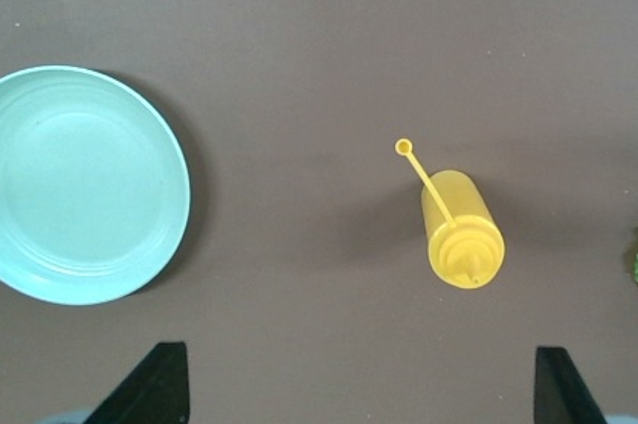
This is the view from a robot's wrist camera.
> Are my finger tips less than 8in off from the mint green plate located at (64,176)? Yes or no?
no
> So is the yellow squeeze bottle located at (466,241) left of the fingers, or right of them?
right
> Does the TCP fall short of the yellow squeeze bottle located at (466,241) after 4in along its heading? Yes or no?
yes
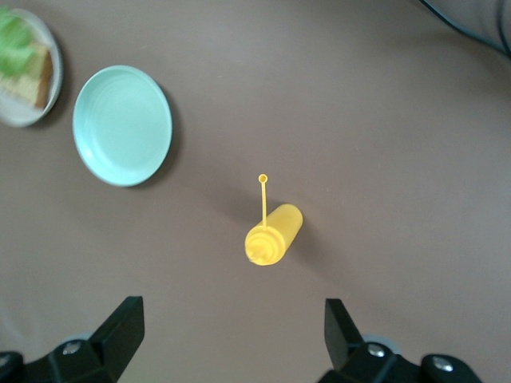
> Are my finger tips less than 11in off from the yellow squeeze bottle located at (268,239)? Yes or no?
yes
